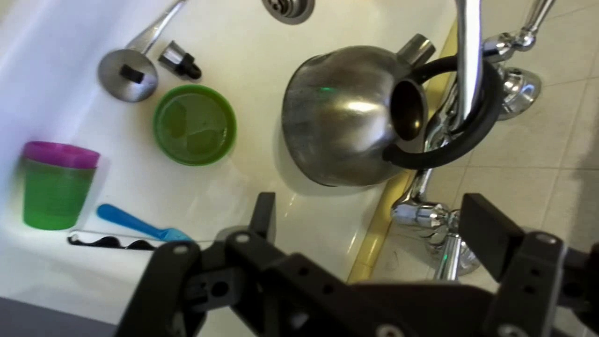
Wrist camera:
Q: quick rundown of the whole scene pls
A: A white sink seen from above holds a metal kettle with a black handle, a green container and a green cup with a purple one. A blue utensil, a small dropper-like item and a round metal piece with a handle lie around them. Chrome plumbing fixtures run along the tiled area on the right, and black gripper parts show at the bottom.
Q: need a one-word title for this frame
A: Washing-up
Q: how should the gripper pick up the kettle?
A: Grasp it by the black curved handle and keep it level in case there's liquid inside.
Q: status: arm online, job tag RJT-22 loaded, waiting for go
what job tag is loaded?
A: RJT-22
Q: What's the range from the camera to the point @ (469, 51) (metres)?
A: 0.313 m
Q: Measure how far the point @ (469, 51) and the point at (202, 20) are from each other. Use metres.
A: 0.416 m
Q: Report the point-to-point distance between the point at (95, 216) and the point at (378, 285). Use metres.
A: 0.501 m
